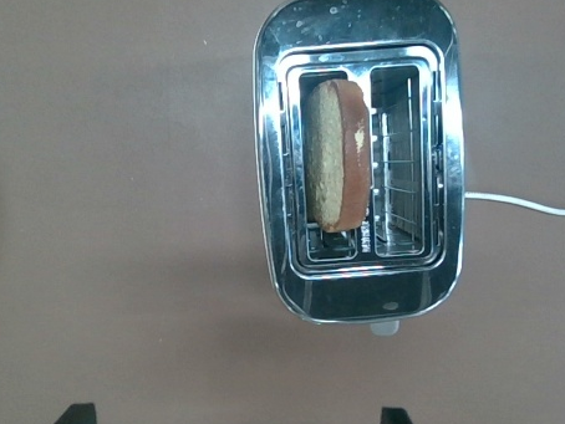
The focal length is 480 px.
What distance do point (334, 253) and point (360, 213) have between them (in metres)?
0.061

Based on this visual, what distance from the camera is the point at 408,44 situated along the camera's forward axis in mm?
354

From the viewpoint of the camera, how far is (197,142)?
0.542 m

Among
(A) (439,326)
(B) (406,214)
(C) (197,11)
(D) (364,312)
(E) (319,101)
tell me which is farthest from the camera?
(A) (439,326)

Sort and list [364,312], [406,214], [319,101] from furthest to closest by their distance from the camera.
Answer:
[406,214]
[364,312]
[319,101]

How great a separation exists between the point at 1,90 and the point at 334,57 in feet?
1.278

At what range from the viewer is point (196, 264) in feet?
1.818

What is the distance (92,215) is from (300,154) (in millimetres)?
298

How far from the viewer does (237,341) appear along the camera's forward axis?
564 millimetres

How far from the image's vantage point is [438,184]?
1.217 feet

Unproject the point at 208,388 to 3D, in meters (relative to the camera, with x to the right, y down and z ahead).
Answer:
(-0.090, 0.214, 0.568)

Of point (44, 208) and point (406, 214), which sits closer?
point (406, 214)

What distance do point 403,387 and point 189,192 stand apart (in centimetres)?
34.7

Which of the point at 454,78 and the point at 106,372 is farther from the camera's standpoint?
the point at 106,372

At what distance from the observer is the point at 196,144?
542mm

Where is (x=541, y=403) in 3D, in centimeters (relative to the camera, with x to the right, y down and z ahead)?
(32.1, 23.7, 58.1)

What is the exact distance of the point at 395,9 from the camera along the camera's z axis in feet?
1.155

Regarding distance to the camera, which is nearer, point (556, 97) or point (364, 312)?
point (364, 312)

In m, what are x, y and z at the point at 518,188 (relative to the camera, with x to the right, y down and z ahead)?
(0.270, -0.027, 0.556)

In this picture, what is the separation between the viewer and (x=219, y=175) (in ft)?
1.791

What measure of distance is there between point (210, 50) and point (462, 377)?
1.580 feet

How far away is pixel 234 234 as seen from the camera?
55.2 centimetres

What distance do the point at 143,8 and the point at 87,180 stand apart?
0.198 m
